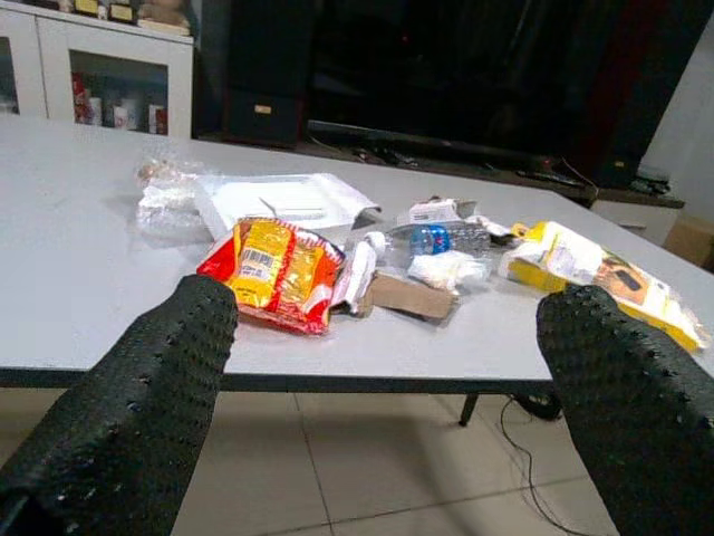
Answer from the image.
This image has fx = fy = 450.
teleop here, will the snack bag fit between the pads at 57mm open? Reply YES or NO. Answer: NO
